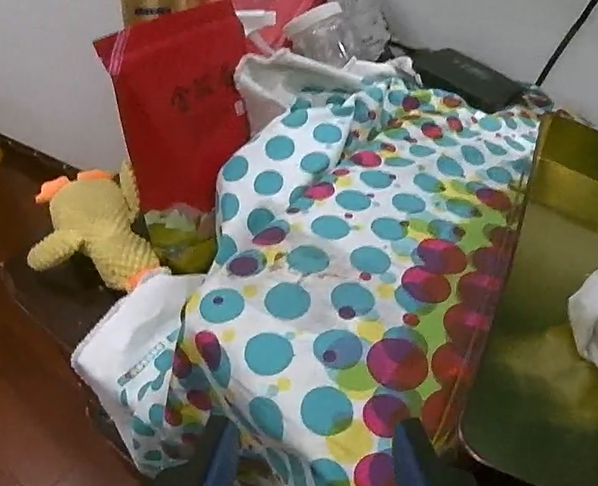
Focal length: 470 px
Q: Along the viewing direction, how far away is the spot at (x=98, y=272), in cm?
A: About 46.0 cm from the camera.
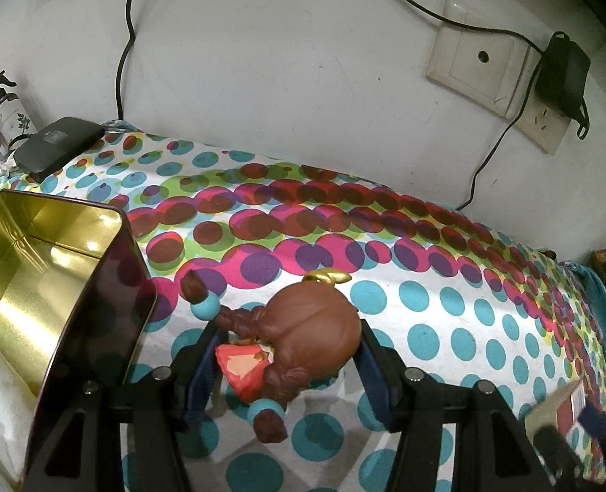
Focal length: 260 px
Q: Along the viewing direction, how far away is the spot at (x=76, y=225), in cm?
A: About 10.1 cm from the camera.
